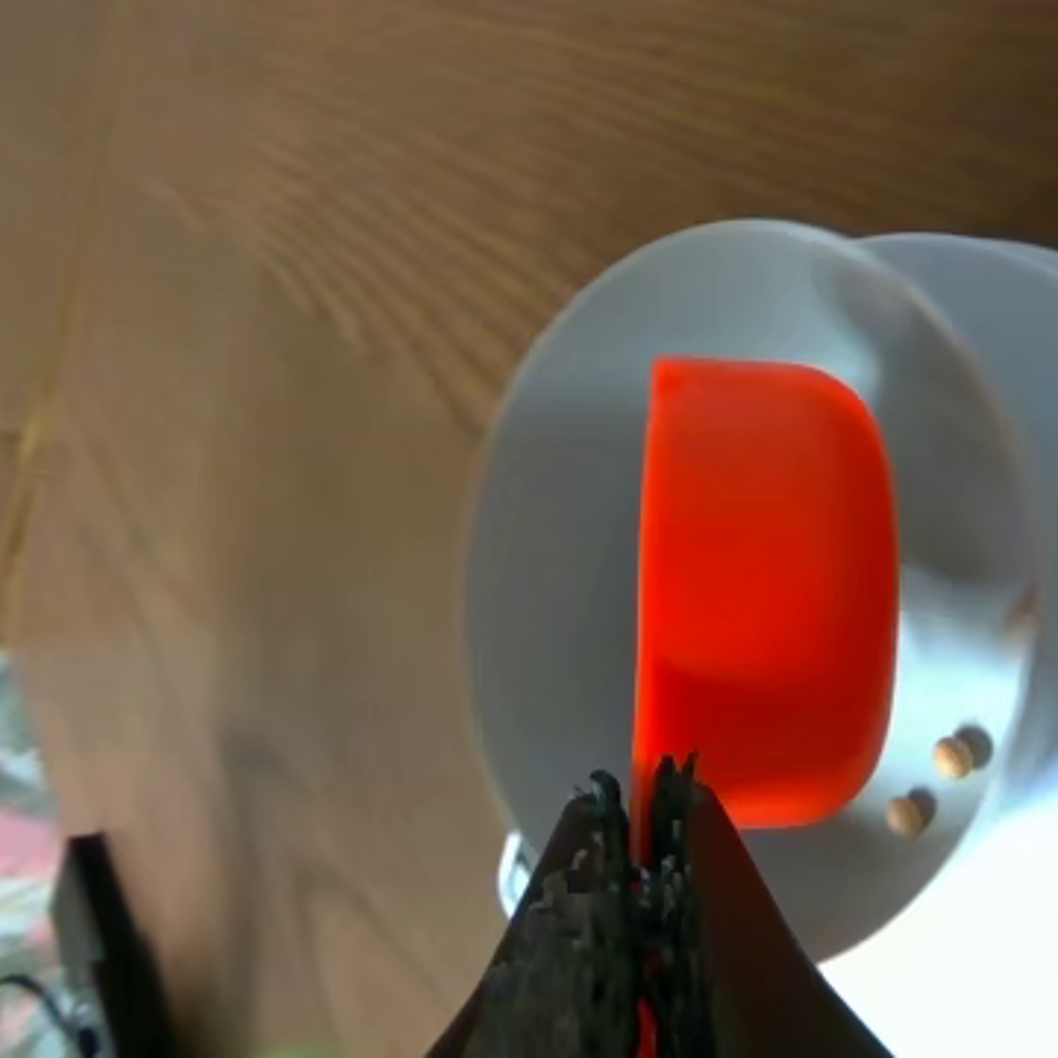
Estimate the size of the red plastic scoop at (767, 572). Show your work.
Real span: about 5.7 cm
Endpoints: (759, 827), (774, 366)
Span in pixels = sqrt((774 - 759)^2 + (827 - 366)^2) = 461 px
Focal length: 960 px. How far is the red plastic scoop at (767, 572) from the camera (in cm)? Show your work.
Depth = focal length * real span / span in pixels = 960 * 5.7 / 461 = 11.9 cm
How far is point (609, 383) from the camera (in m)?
0.19
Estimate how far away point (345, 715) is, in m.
0.40
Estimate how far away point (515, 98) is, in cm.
34.4
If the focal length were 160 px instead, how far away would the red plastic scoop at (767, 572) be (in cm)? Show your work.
Depth = focal length * real span / span in pixels = 160 * 5.7 / 461 = 2.0 cm
